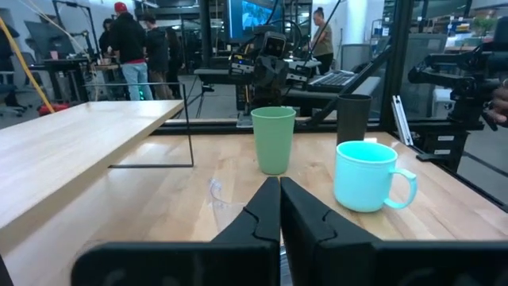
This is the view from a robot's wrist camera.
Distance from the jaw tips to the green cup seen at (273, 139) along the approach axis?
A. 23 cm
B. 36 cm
B. 36 cm
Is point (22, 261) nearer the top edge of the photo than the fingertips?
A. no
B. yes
A. no
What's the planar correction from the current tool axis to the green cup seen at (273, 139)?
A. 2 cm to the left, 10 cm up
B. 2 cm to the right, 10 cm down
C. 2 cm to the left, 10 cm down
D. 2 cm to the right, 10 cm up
B. 2 cm to the right, 10 cm down
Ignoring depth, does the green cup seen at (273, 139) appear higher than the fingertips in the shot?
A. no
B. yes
B. yes
